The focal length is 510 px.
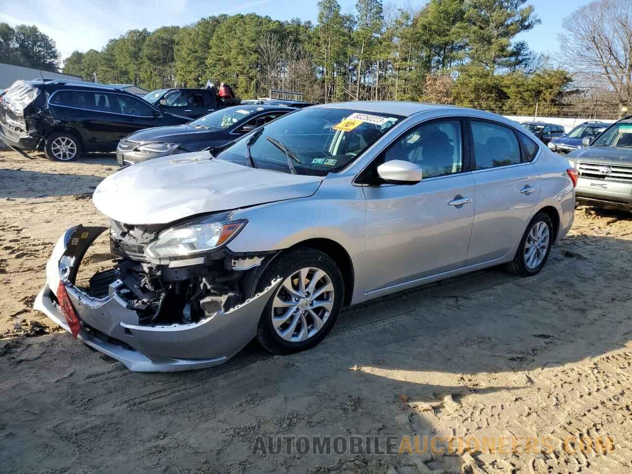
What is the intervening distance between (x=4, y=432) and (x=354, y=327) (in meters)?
2.42

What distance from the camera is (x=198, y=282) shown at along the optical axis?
3117 millimetres

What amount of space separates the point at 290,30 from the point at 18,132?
53605 millimetres

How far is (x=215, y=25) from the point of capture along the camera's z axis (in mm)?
77250

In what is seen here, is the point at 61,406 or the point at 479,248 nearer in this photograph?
the point at 61,406

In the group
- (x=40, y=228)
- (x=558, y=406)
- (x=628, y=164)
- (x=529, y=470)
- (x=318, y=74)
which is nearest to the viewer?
(x=529, y=470)

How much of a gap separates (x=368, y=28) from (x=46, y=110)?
44.4 metres

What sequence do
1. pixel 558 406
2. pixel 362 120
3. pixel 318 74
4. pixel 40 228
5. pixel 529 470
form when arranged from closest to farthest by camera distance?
pixel 529 470 → pixel 558 406 → pixel 362 120 → pixel 40 228 → pixel 318 74

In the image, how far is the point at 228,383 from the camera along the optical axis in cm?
319

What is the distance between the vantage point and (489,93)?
43.4 metres

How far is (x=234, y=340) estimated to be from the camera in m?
3.14

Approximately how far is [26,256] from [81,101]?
768cm

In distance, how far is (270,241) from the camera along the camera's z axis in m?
3.18

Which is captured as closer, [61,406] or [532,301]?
[61,406]

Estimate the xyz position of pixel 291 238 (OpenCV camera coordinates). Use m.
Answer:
(-0.16, 0.01, 3.26)

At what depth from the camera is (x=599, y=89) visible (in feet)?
128

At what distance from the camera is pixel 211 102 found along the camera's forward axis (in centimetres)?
1633

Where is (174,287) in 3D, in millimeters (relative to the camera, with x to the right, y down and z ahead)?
(-869, 310, 3100)

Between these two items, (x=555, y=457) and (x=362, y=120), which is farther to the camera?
(x=362, y=120)

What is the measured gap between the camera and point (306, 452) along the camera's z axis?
2.64 metres

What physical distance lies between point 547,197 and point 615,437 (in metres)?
2.93

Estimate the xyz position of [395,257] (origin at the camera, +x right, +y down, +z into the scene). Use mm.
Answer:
(617, 163, 3941)

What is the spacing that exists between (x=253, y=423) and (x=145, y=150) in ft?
23.0
